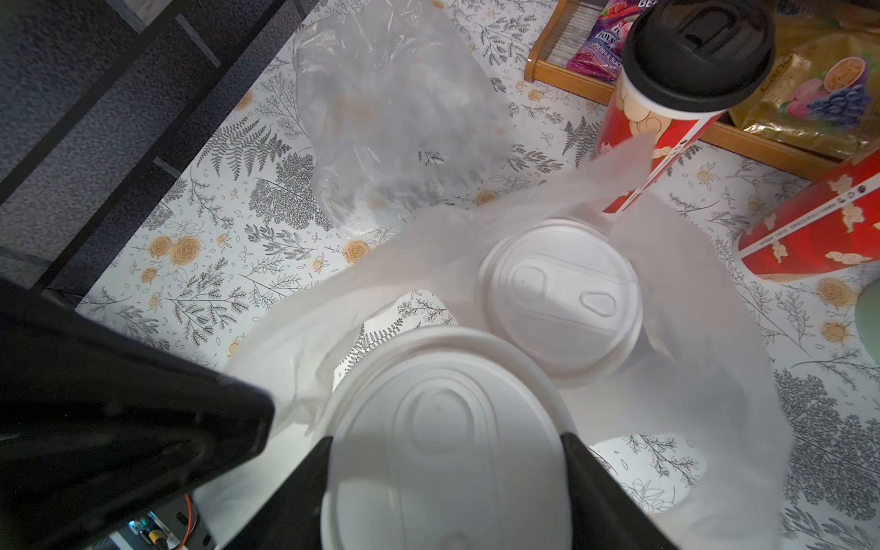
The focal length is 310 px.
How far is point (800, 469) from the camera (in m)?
0.272
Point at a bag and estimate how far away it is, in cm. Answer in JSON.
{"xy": [695, 386], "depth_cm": 29.4}
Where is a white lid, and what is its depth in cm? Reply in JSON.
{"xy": [447, 474], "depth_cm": 8.4}
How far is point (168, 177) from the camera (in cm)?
49.0
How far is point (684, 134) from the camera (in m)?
0.225
